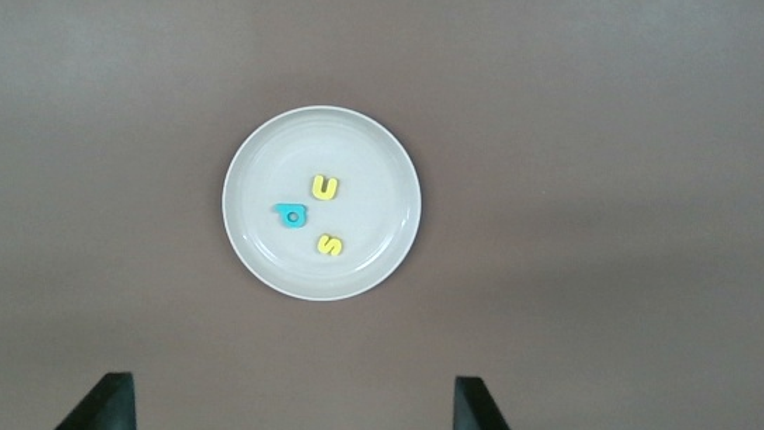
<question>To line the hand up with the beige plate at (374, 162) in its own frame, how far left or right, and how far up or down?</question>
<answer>Right by 5.4 centimetres, up by 4.3 centimetres</answer>
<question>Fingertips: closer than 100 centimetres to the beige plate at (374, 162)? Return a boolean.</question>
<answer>True</answer>
